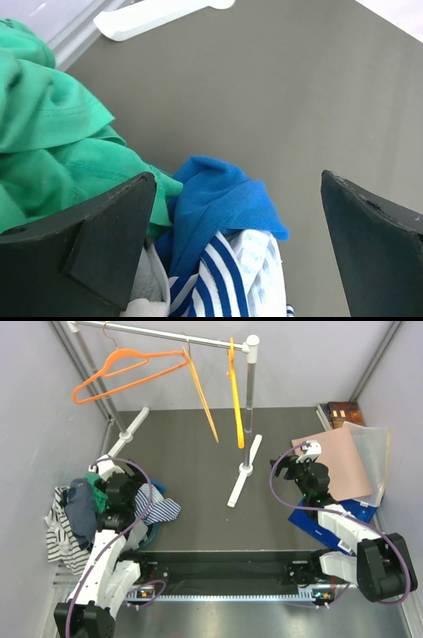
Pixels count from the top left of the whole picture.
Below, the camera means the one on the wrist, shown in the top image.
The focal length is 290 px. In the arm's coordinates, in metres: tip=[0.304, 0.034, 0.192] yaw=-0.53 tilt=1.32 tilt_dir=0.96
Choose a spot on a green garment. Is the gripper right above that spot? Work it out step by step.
Green garment: at (47, 141)
Going straight down, the gripper lands at: (217, 197)
Error right in the picture ≈ -0.100 m
Error up in the picture ≈ 0.018 m
Picture right, in the arm's axes = (cos(yaw), sin(yaw)) = (cos(-0.53), sin(-0.53)) = (0.863, -0.506)
Picture up, in the arm's axes = (-sin(yaw), cos(yaw)) = (0.506, 0.863)
Move = error right × picture right + error up × picture up = -0.100 × (0.863, -0.506) + 0.018 × (0.506, 0.863) = (-0.077, 0.066) m
Goal = tip + move = (0.304, 0.034) + (-0.077, 0.066) = (0.227, 0.100) m
Distance to move = √((-0.077)² + 0.066²) = 0.101 m
Lined up (within 0.02 m)? 0.101 ≥ 0.02, so no
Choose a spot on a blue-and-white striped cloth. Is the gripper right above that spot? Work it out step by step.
Blue-and-white striped cloth: at (224, 281)
Going straight down, the gripper lands at: (217, 197)
Error right in the picture ≈ 0.002 m
Error up in the picture ≈ -0.050 m
Picture right, in the arm's axes = (cos(yaw), sin(yaw)) = (cos(-0.53), sin(-0.53)) = (0.863, -0.506)
Picture up, in the arm's axes = (-sin(yaw), cos(yaw)) = (0.506, 0.863)
Move = error right × picture right + error up × picture up = 0.002 × (0.863, -0.506) + (-0.050) × (0.506, 0.863) = (-0.024, -0.044) m
Goal = tip + move = (0.304, 0.034) + (-0.024, -0.044) = (0.280, -0.010) m
Distance to move = √((-0.024)² + (-0.044)²) = 0.050 m
Lined up (within 0.02 m)? 0.050 ≥ 0.02, so no
